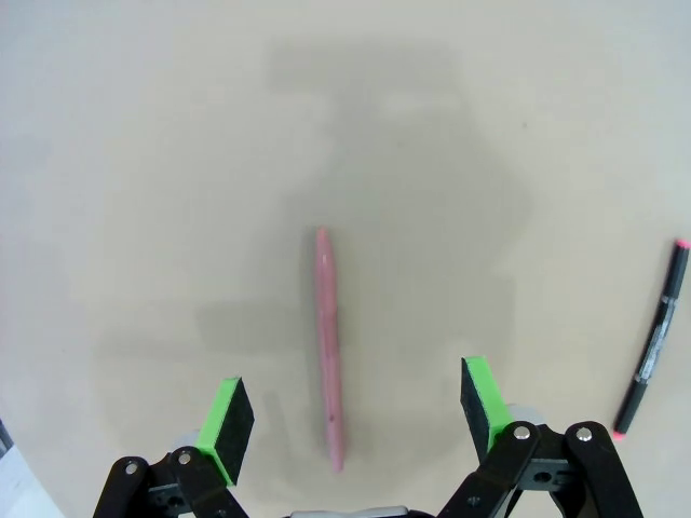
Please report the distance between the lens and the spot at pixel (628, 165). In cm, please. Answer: Maybe 15.9 cm.
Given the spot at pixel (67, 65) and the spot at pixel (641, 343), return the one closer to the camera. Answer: The spot at pixel (67, 65), I think.
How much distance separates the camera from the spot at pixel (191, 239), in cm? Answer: Roughly 18.0 cm from the viewpoint.
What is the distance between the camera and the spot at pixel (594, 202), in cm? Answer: Somewhere near 16.6 cm.
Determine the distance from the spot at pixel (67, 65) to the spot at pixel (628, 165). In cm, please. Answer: Approximately 29.9 cm.
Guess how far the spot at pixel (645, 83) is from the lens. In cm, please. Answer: I'd estimate 14.4 cm.
